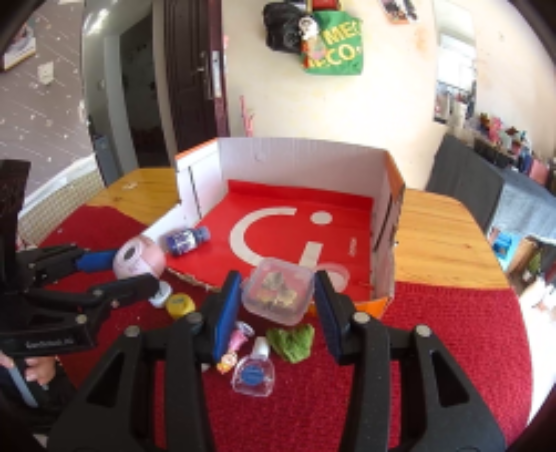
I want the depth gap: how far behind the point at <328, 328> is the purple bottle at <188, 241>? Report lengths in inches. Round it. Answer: That's about 7 inches.
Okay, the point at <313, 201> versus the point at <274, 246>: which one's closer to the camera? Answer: That's the point at <274, 246>.
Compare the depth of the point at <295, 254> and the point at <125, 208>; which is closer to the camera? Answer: Going with the point at <295, 254>.
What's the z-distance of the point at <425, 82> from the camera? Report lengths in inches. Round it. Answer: Looks like 32 inches.
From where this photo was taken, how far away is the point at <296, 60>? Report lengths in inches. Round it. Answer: The camera is 39 inches from the point at <296, 60>.
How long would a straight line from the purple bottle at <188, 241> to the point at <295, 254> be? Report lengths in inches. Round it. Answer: Estimated: 5 inches.
